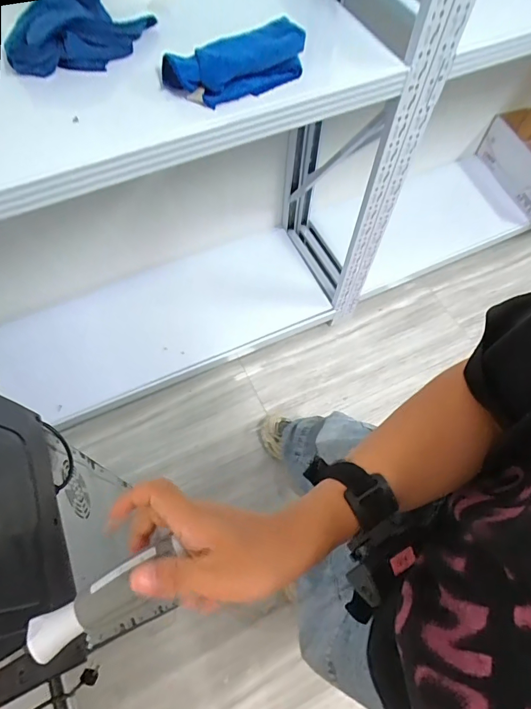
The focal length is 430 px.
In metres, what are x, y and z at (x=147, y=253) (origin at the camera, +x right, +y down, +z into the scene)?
(-0.392, -0.336, 1.417)

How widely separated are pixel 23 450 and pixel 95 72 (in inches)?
25.19

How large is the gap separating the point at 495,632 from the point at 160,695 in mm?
1138

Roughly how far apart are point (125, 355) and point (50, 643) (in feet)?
4.262

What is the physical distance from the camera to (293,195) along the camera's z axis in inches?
56.28

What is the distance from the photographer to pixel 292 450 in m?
1.154

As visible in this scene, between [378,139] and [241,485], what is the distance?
104.2cm

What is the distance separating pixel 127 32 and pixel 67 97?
16.9 centimetres

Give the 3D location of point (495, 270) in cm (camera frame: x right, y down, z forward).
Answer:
(90.7, -33.1, 168.3)

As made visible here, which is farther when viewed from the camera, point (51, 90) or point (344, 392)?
point (344, 392)

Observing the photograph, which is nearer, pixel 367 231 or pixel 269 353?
pixel 367 231

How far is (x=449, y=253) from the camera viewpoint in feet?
5.266

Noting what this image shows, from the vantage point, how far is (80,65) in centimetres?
72.4

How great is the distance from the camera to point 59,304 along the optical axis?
1401 millimetres

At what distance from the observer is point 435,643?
0.311 metres

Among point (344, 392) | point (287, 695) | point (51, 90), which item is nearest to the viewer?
point (51, 90)

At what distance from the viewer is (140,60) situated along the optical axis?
0.720 metres

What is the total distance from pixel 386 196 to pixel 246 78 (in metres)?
0.488

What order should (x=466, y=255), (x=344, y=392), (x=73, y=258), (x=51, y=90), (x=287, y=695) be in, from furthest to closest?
(x=466, y=255) > (x=344, y=392) > (x=73, y=258) > (x=287, y=695) > (x=51, y=90)

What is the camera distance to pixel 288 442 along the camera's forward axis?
1.185 m

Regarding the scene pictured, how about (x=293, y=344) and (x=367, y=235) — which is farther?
(x=293, y=344)

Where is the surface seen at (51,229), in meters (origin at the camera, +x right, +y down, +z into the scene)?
(-0.617, -0.359, 1.226)

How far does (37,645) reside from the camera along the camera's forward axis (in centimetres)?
27.1
